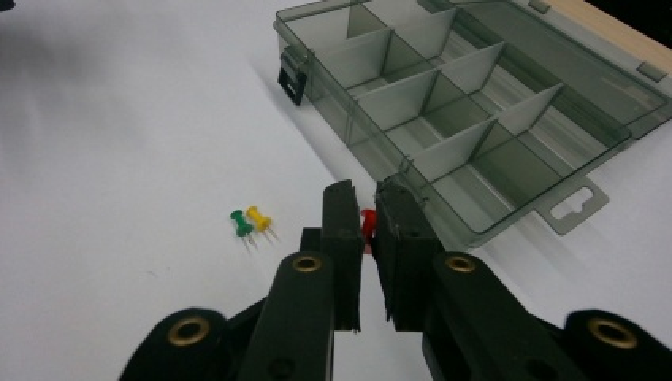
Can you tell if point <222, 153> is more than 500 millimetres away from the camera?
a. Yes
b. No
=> b.
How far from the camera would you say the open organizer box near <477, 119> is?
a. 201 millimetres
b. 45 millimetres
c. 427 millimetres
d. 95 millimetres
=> a.
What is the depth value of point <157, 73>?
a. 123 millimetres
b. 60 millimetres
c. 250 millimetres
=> c.
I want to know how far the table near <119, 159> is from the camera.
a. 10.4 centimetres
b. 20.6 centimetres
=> b.
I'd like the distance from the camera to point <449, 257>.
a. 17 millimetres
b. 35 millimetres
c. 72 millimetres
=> c.
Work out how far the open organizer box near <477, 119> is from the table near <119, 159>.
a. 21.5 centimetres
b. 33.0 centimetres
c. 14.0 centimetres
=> a.
